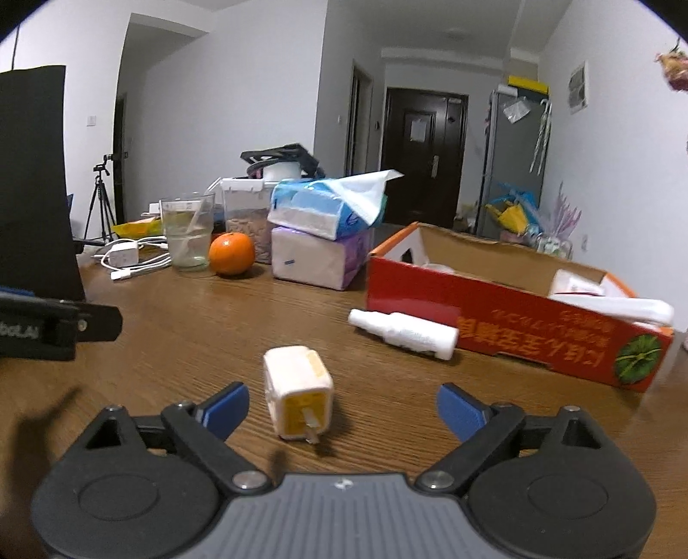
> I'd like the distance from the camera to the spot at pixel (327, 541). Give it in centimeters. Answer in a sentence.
The distance from the camera to the spot at pixel (327, 541) is 4.0 cm.
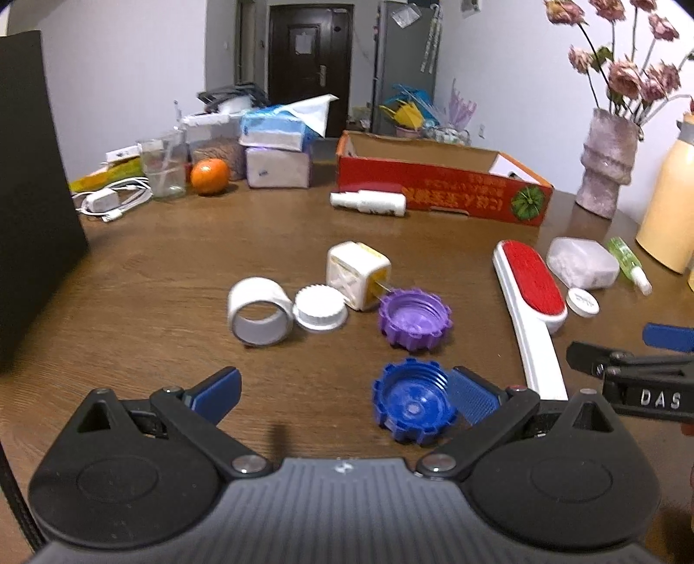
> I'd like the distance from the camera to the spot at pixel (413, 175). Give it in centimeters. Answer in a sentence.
The distance from the camera to the spot at pixel (413, 175) is 41.1 cm.
